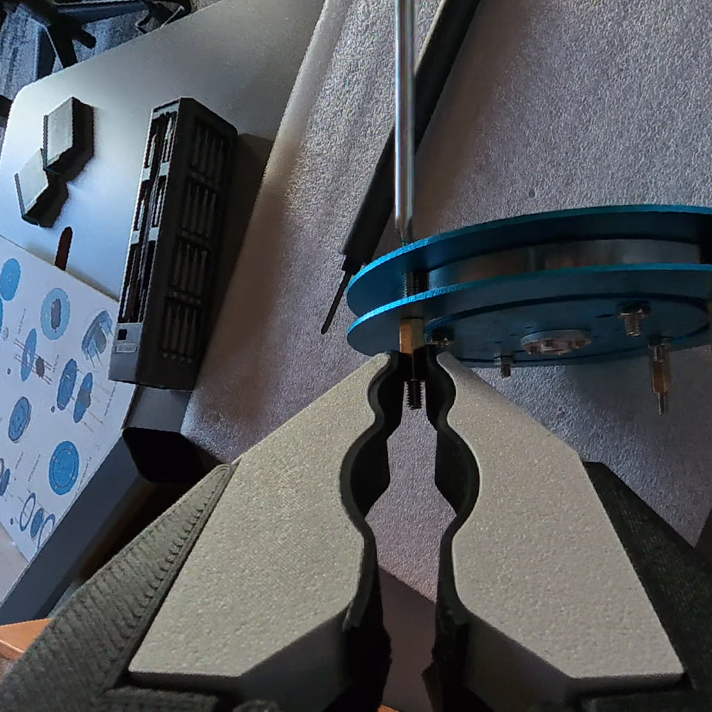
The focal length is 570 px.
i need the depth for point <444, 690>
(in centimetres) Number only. 20.3
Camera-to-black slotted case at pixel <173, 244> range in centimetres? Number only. 35.2
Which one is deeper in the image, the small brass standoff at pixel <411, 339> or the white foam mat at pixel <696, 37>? white foam mat
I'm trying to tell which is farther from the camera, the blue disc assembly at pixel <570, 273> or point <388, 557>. point <388, 557>
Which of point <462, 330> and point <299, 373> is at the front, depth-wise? point <462, 330>
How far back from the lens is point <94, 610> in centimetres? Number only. 7.4
